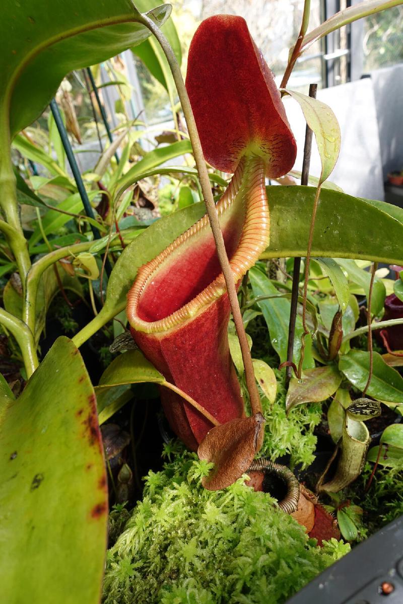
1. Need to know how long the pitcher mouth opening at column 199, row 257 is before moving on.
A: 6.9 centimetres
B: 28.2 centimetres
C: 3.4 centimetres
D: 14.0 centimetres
D
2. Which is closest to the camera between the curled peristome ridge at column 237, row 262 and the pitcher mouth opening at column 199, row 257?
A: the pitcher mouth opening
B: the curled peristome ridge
B
